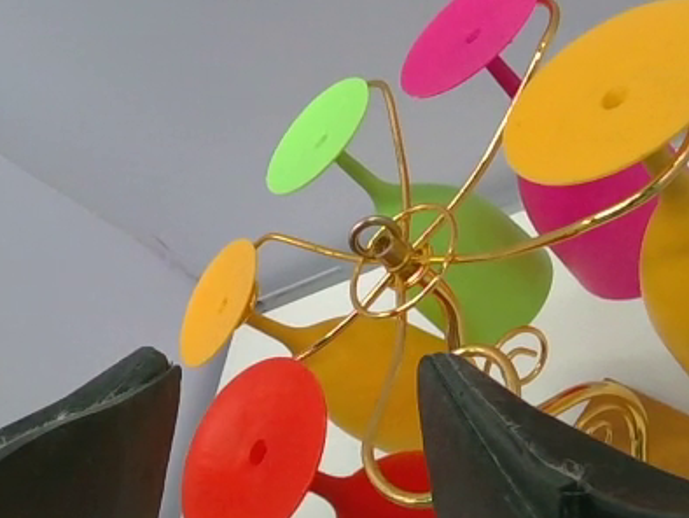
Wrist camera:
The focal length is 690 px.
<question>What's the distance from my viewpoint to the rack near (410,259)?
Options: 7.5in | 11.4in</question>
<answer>11.4in</answer>
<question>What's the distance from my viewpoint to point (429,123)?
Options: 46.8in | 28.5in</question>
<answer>28.5in</answer>
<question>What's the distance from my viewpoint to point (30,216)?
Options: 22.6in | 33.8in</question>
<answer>33.8in</answer>
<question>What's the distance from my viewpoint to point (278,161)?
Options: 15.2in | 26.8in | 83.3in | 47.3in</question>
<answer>15.2in</answer>
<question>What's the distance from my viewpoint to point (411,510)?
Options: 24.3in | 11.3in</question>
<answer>11.3in</answer>
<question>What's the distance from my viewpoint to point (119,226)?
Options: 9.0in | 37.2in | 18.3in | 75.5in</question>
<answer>37.2in</answer>
